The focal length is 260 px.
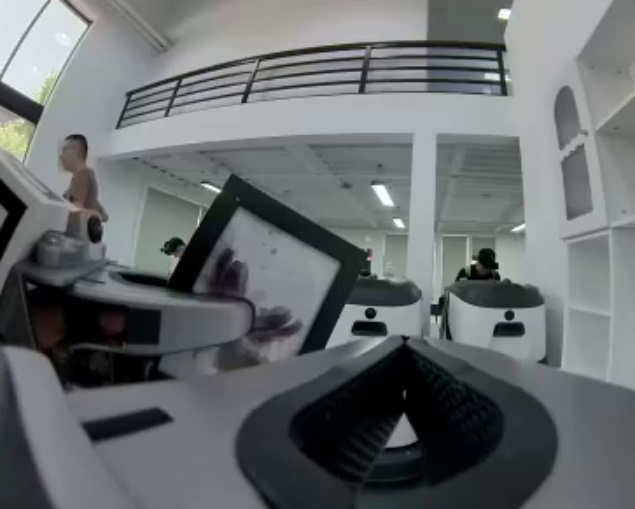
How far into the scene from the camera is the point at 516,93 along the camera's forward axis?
1.607m

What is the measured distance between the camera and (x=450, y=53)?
2.141 meters

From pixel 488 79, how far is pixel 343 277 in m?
3.013

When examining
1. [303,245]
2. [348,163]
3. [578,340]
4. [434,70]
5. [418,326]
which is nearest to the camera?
[303,245]

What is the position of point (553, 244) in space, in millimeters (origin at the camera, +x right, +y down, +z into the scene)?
(1396, -15, 1175)

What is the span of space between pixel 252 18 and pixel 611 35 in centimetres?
463.5

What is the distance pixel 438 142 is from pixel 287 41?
262.7cm

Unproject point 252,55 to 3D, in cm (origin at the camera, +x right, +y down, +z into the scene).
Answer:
(-109.8, -270.3, 324.3)

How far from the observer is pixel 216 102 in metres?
3.362

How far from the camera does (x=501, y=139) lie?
1789 mm

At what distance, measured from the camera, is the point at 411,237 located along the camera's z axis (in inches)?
79.87

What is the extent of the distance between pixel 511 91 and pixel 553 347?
7.814 ft

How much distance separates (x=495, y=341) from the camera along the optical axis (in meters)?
1.082

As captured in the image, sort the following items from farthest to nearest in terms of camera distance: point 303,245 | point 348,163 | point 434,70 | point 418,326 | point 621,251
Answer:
point 348,163 → point 434,70 → point 418,326 → point 621,251 → point 303,245

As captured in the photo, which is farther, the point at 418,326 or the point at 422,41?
the point at 422,41

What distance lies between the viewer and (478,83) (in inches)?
78.38

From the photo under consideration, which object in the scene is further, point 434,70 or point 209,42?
point 209,42

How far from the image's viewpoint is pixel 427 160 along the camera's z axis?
78.85 inches

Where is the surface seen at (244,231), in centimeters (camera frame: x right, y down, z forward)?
(-4.8, -1.4, 18.0)

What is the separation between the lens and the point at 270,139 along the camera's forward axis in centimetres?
273.0

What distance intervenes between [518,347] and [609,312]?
685mm

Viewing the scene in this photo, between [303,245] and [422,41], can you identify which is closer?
[303,245]

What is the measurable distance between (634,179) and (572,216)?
24.7cm
